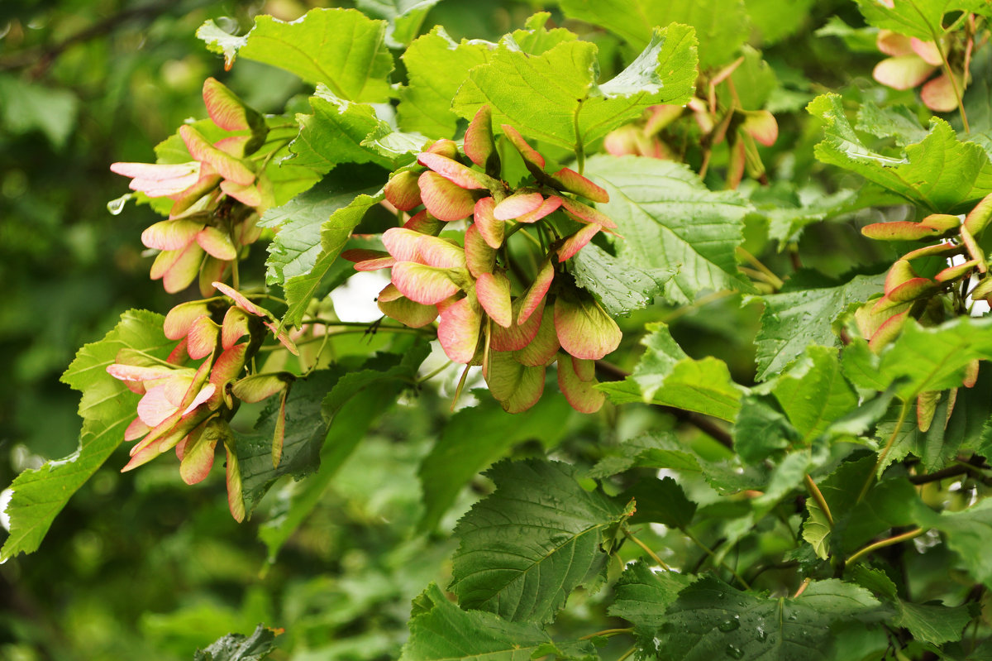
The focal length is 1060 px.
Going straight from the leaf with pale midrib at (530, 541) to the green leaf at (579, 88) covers 5.6 inches.
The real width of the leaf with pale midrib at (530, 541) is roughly 2.0 inches.
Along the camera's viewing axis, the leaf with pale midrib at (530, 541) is 13.3 inches out.
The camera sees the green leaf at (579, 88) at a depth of 11.4 inches.
